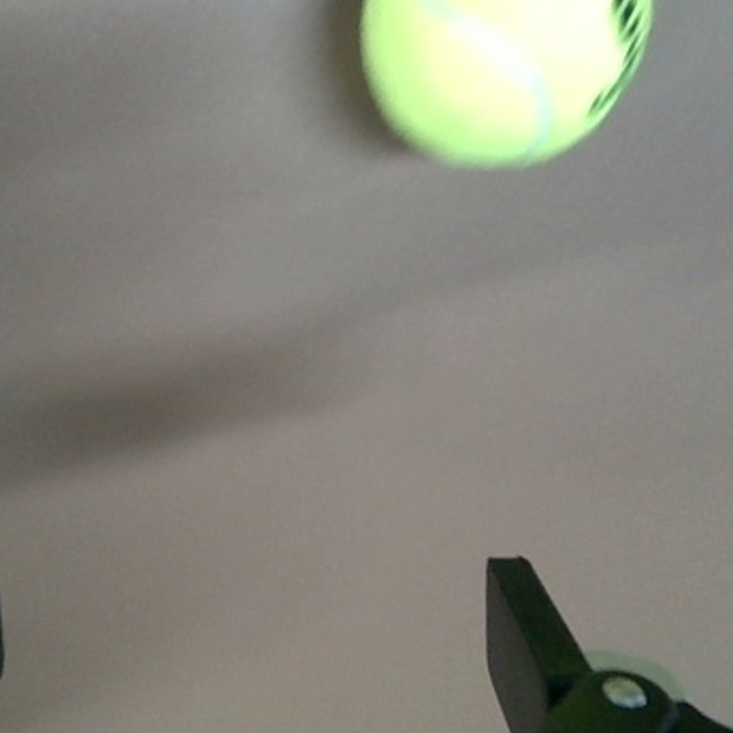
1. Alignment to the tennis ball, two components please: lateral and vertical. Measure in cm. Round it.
right: 6 centimeters; up: 11 centimeters
